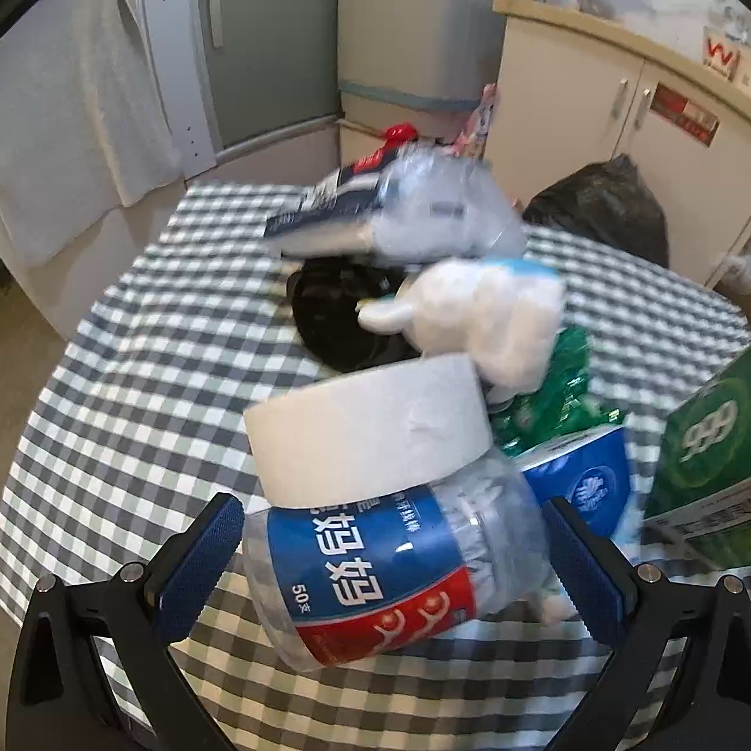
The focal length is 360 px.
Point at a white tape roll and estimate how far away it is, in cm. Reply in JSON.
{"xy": [379, 431], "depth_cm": 8.4}
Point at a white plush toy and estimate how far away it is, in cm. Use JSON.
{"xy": [497, 311], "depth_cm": 10.3}
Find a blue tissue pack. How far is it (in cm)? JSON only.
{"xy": [584, 468], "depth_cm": 11.4}
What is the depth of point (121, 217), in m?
0.73
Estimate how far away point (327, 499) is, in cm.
8.6
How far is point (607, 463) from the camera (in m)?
0.12
